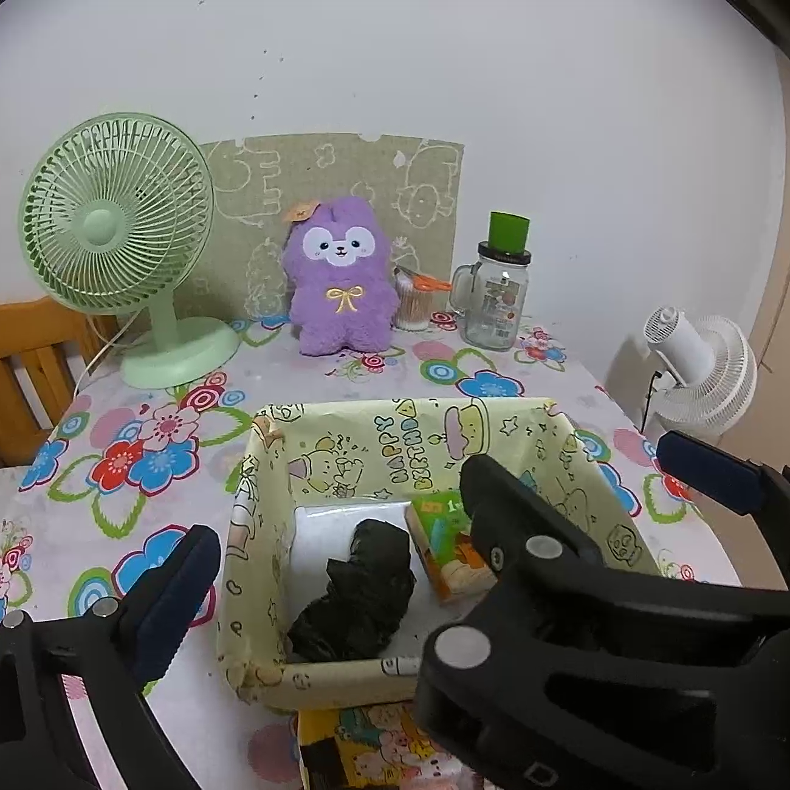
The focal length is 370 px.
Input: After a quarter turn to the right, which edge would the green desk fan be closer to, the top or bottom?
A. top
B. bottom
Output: A
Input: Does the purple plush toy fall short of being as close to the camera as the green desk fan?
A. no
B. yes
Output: B
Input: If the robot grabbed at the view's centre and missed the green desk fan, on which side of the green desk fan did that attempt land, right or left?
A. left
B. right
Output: B
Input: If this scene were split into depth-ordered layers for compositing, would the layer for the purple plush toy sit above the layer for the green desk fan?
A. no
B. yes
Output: A
